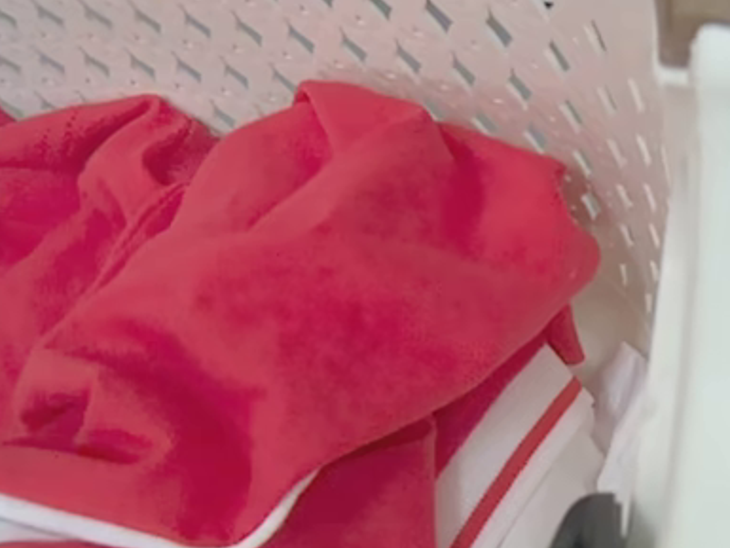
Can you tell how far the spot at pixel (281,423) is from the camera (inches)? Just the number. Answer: 6.0
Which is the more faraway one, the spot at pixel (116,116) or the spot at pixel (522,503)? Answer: spot at pixel (116,116)
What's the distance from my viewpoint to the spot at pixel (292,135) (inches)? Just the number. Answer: 7.4
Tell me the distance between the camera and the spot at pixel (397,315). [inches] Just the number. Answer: 6.2
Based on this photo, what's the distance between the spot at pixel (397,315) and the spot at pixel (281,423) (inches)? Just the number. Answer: 1.0
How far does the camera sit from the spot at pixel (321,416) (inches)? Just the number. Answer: 6.1
